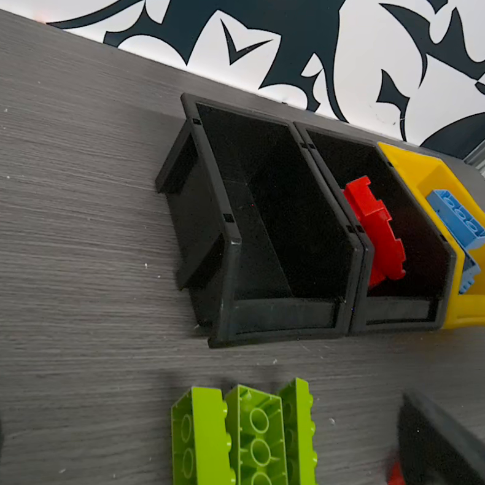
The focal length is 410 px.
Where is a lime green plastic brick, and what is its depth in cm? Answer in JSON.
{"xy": [201, 473], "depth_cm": 20.4}
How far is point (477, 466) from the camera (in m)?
0.071
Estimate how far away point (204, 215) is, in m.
0.288
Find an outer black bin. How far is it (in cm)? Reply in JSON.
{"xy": [271, 253], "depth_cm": 37.7}
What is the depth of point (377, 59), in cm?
68.1
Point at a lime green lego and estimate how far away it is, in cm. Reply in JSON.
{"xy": [296, 394], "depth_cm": 26.5}
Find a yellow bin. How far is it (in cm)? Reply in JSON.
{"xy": [484, 307], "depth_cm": 40.1}
